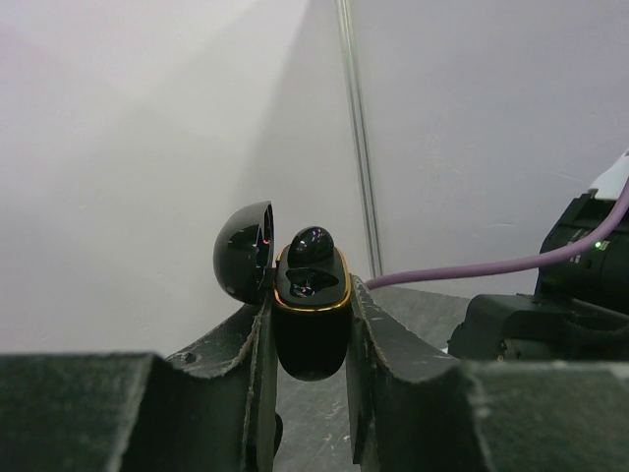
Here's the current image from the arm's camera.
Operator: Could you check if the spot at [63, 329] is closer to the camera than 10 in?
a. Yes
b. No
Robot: b. No
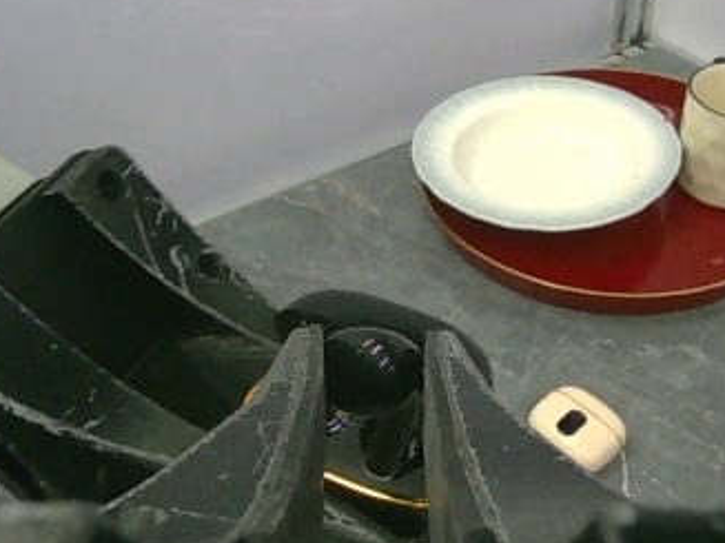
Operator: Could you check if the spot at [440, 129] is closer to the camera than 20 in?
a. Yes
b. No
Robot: b. No
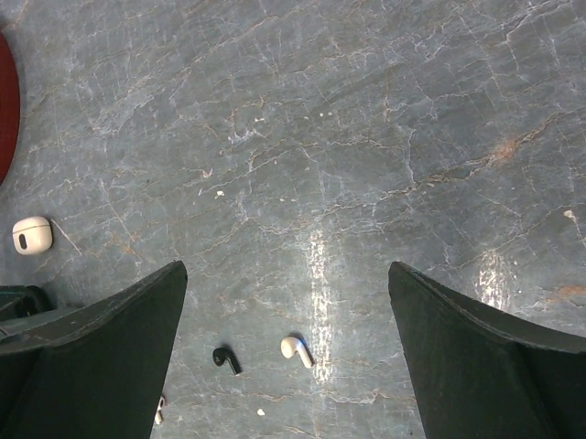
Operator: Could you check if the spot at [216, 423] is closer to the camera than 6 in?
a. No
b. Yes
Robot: a. No
